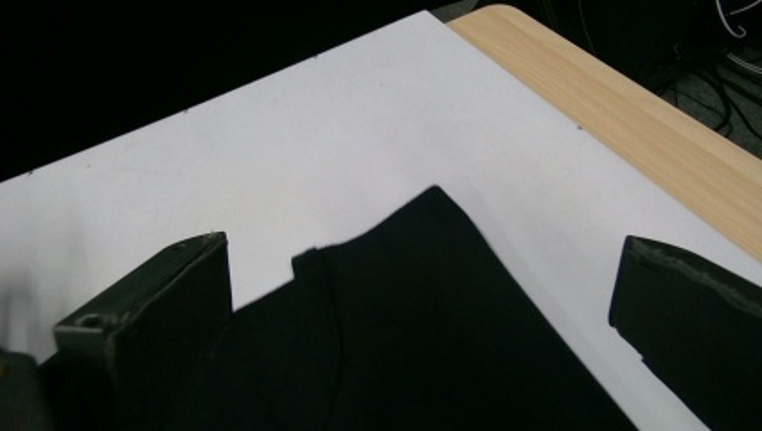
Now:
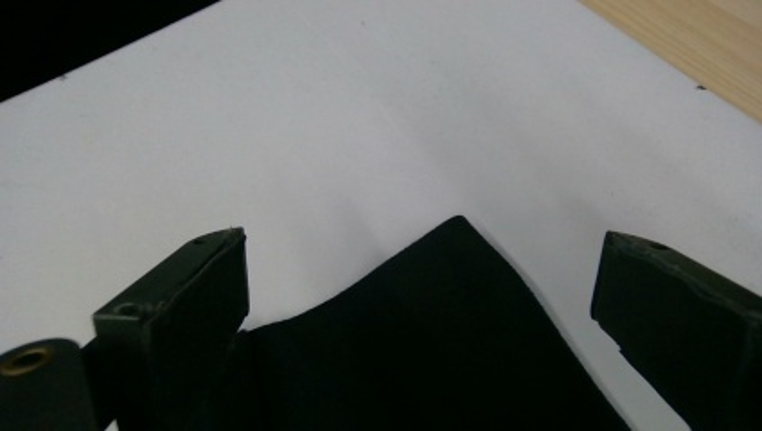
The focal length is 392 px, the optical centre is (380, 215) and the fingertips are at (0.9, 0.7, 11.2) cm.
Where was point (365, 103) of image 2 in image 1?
[381, 131]
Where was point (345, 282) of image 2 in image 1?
[357, 232]
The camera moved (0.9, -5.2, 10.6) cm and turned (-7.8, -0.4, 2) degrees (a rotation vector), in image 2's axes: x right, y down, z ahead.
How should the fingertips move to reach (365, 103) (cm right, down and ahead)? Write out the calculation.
Match in image 1: (381, 131)
Lens distortion: small
Corrected for the turn = (381, 131) rotated by (7.8, 0.4, -2) degrees = (380, 73)
Shift in y = 73 - 103 = -30 px
Pixels from centre = 73 - 215 = -142 px
Depth = (focal length × move down - pixels from centre × move ahead) / shift = (392 × (-5.2) - (-142) × 10.6) / (-30) = (-2038.4 - (-1505.2)) / (-30) = -533.2 / (-30) = 17.8 cm
Right of the camera = (x - centre x) × depth / focal length = (365 - 380) × 17.8 / 392 = -0.7 cm
Down from the camera = (y - centre y) × depth / focal length = (103 - 215) × 17.8 / 392 = -5.1 cm
From the fingertips = (right, down, depth) - fingertips = (-0.7, -5.1, 17.8) - (0.9, 0.7, 11.2) = (-1.6, -5.8, 6.6) cm
Between the fingers? no
